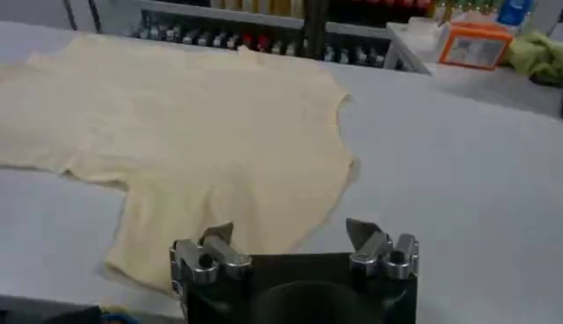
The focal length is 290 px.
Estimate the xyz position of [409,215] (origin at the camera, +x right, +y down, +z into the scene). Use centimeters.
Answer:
(13.3, 5.1, 31.1)

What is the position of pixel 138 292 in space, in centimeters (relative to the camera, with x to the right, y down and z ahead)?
(-11.1, 9.4, 21.8)

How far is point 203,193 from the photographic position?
1.006 feet

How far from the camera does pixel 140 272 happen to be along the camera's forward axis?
23.1 cm

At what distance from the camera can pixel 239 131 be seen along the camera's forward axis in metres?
0.403

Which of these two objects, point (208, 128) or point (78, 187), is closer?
point (78, 187)

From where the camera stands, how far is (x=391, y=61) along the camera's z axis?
115.7 centimetres

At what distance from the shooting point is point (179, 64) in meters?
0.570

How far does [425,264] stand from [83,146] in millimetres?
391

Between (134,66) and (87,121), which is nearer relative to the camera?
(87,121)

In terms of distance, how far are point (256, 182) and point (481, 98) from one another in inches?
21.35

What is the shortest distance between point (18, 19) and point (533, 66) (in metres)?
2.886

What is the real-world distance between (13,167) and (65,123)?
0.089 metres

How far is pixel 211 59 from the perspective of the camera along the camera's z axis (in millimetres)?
608

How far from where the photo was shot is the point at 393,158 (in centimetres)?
39.1

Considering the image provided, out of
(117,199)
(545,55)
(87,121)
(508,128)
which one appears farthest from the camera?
(545,55)

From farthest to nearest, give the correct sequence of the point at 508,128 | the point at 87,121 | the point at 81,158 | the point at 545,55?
the point at 545,55, the point at 508,128, the point at 87,121, the point at 81,158

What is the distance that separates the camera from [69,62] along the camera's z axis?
523 mm

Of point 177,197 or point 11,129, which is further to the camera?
point 11,129

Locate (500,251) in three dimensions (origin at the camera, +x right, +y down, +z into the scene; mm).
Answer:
(212, 83, 284)

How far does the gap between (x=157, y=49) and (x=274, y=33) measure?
983 mm

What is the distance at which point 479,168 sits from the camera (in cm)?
39.4

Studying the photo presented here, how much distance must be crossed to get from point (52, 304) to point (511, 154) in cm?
56.6
